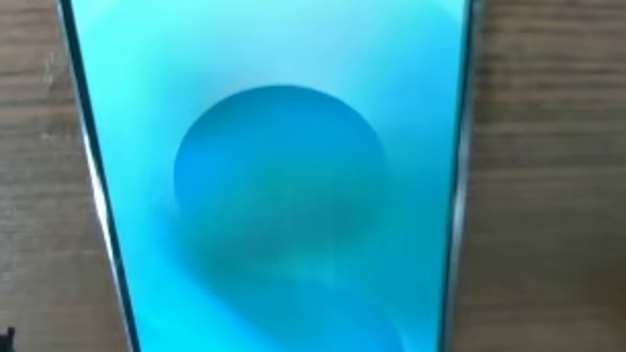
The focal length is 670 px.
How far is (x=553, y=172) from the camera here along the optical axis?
141mm

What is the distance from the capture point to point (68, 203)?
13.8 cm

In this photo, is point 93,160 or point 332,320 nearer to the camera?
point 93,160

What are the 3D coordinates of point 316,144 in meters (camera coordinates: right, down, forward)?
(0.001, -0.006, 0.125)

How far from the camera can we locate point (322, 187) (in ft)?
0.42

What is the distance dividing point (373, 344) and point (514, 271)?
37 millimetres

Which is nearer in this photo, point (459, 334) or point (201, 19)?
point (201, 19)

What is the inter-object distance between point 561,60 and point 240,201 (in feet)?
0.23

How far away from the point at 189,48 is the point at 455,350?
100mm

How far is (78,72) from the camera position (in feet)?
0.38

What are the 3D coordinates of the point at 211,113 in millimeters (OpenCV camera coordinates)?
(-18, -11, 121)

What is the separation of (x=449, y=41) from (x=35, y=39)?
0.07 meters

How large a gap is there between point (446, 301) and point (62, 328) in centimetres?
8.7

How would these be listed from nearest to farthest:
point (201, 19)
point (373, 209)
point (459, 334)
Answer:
1. point (201, 19)
2. point (373, 209)
3. point (459, 334)

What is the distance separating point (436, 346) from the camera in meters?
0.15

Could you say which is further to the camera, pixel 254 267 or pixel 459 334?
pixel 459 334

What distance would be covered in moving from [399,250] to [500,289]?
34mm

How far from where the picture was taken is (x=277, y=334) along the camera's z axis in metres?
0.15

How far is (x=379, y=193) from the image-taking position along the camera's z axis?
131 millimetres

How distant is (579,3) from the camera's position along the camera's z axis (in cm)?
12.3

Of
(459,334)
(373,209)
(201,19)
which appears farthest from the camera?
(459,334)

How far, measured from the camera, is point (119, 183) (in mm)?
127

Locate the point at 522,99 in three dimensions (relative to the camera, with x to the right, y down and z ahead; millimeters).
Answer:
(43, -16, 132)
